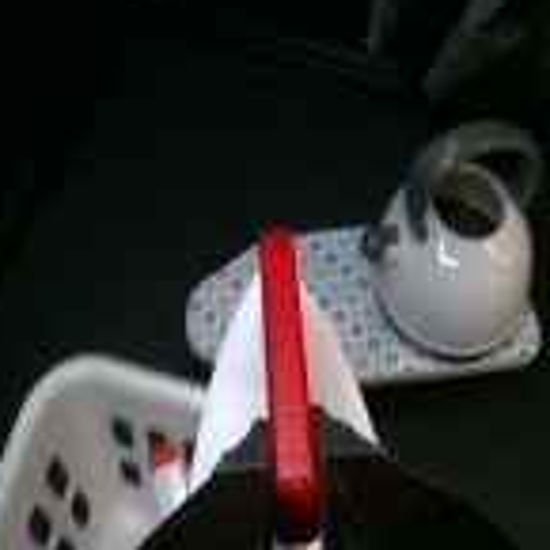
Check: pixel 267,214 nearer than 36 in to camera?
Yep.
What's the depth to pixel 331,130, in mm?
Relative to the camera, pixel 331,130 sits at a depth of 584 mm.
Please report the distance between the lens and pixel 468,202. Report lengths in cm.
Looking through the camera, pixel 468,202 is about 43.4 cm away.
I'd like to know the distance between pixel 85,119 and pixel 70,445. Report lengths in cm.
Straight-line distance, pixel 85,119 to pixel 70,445: 29.9 cm.
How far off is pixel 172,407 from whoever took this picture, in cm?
In this image, the depth of pixel 172,407 is roughly 36.5 cm.
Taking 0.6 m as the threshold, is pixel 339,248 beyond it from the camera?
Nope.
